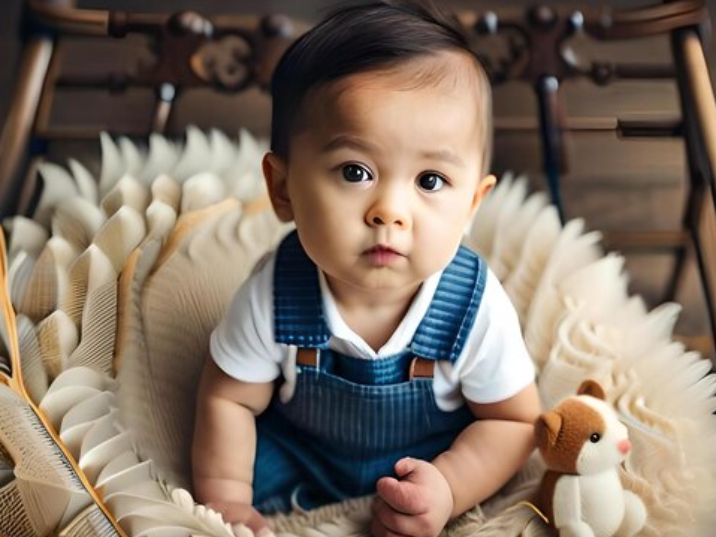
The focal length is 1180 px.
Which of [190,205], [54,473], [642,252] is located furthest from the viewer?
[642,252]

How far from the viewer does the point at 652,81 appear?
51.2 inches

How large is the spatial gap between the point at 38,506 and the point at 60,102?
697 millimetres

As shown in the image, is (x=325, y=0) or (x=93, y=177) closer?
(x=93, y=177)

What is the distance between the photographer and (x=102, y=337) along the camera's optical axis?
86 centimetres

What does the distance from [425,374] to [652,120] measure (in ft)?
1.51

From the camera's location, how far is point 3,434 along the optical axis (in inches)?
30.2

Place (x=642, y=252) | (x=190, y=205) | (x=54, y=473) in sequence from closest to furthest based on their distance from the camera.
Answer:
(x=54, y=473), (x=190, y=205), (x=642, y=252)

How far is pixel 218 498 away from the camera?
825 mm

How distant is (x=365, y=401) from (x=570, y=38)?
0.48m

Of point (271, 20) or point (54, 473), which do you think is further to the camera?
point (271, 20)

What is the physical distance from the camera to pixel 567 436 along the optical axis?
760 mm

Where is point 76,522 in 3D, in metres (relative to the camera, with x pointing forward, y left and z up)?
(0.76, 0.18, -0.16)

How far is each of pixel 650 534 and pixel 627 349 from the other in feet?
0.51

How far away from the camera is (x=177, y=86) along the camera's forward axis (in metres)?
1.12

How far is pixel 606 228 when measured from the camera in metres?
1.33

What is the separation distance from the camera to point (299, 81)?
0.76 metres

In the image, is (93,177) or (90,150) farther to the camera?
(90,150)

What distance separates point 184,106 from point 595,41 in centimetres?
48

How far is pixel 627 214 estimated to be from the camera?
1.33 meters

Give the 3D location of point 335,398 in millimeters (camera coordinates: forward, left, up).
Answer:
(830, 16, -92)

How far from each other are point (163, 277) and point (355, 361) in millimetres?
186

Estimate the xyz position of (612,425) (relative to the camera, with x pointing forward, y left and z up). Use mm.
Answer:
(764, -166, -102)
